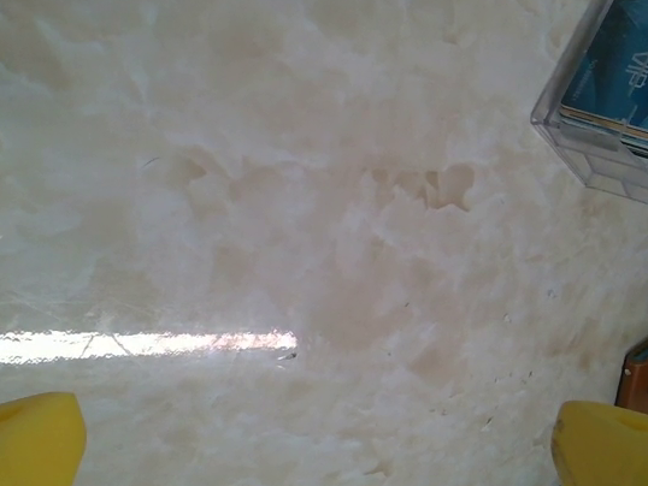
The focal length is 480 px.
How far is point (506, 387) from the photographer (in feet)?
1.227

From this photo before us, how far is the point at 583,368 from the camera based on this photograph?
0.441 m

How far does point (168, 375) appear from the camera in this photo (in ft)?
0.681

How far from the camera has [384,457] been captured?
31.4 cm

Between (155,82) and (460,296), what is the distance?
221mm

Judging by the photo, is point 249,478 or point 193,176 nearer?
point 193,176

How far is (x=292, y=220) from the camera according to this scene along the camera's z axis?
0.218 m

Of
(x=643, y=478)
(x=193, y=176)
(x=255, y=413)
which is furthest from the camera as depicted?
(x=255, y=413)

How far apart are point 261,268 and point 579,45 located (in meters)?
0.235

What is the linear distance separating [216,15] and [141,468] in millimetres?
197

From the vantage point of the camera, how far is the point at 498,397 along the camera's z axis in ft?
1.216

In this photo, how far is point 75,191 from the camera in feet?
0.542

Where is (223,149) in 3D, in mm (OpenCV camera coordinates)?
(-40, -37, 190)

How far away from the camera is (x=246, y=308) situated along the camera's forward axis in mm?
219

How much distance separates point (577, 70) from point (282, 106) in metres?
0.195

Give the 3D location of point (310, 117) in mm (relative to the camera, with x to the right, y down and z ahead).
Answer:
(-6, -55, 207)

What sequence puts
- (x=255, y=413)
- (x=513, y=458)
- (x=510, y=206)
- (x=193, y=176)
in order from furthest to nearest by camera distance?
(x=513, y=458) → (x=510, y=206) → (x=255, y=413) → (x=193, y=176)

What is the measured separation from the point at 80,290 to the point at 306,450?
16.2 cm

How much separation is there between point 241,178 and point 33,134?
7.7 centimetres

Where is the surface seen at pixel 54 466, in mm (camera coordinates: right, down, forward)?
(-49, 40, 83)

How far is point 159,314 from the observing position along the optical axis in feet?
0.645

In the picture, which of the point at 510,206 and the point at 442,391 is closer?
the point at 510,206
